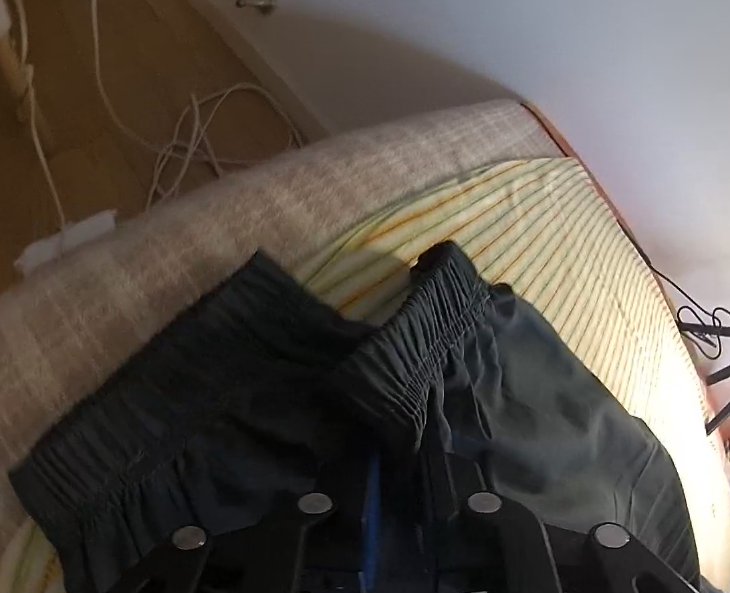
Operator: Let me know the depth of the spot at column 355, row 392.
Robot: 4.6 inches
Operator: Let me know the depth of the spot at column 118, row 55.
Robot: 21.8 inches
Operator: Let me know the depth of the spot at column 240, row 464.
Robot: 4.2 inches
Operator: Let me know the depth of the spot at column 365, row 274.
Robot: 6.8 inches
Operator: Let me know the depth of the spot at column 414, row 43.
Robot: 21.2 inches
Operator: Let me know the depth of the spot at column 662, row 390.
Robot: 12.8 inches
